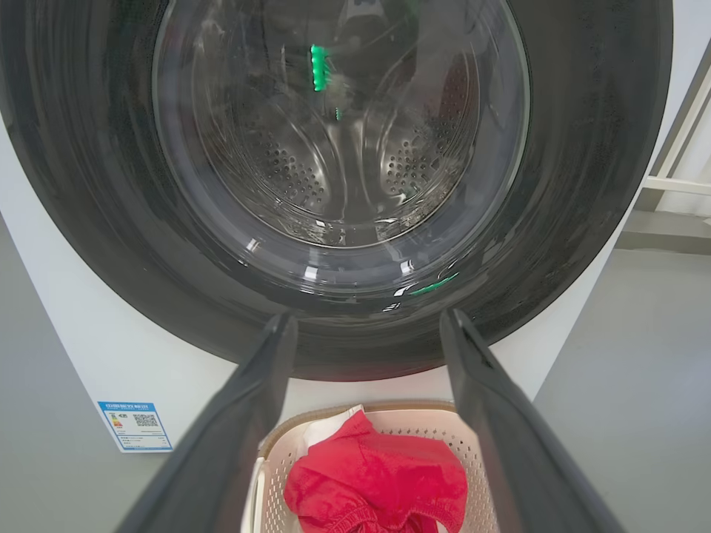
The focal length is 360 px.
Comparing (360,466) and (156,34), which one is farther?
(360,466)

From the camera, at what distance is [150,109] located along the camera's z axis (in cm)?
27.2

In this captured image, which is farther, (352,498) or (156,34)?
(352,498)

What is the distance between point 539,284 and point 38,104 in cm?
40.3

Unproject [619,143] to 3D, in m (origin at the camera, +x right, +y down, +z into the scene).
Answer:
(0.200, -0.093, 0.257)

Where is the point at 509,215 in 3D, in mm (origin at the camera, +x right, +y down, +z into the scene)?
(134, -45, 306)

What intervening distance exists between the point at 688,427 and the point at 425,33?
782mm

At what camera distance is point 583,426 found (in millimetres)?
590

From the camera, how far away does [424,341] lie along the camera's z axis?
36.1cm

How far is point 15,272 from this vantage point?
2.642 ft

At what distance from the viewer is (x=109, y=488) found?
483 millimetres

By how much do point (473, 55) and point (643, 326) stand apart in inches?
34.77

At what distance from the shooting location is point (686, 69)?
267 millimetres

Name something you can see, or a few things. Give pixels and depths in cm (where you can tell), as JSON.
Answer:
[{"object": "door", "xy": [344, 126]}, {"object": "basket", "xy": [386, 418], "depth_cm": 46.1}]

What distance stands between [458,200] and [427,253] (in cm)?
5.9

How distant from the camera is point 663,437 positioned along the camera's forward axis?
575 millimetres

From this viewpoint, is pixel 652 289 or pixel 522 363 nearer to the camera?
pixel 522 363

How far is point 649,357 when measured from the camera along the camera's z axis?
0.736 metres
